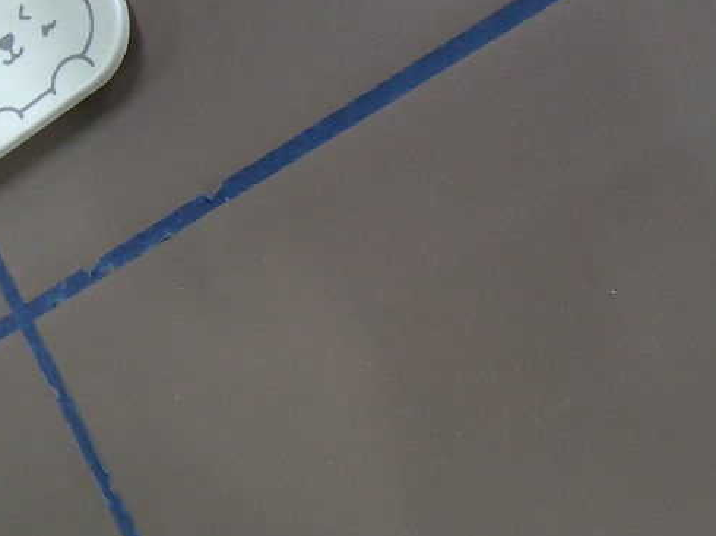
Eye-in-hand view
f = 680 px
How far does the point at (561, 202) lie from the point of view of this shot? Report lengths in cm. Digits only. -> 28.8
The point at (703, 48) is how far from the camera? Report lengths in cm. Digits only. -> 26.6
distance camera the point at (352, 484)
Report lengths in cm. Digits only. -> 32.8
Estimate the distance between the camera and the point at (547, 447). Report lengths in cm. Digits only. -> 30.0
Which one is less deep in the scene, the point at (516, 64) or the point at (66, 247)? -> point at (516, 64)
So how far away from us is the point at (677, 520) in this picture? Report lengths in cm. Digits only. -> 28.6
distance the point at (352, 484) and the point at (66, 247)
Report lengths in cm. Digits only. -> 19.3
